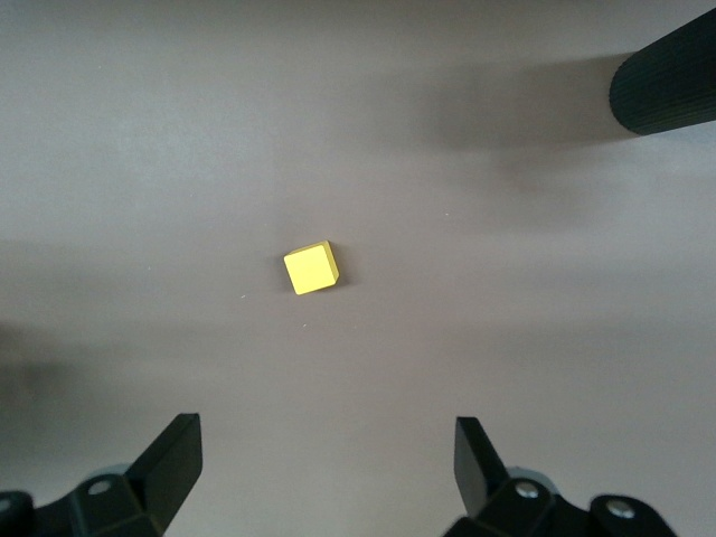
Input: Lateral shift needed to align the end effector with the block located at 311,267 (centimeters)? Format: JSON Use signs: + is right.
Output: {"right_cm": -4.4}
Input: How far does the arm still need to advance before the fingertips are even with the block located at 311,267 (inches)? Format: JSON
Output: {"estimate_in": 13.9}
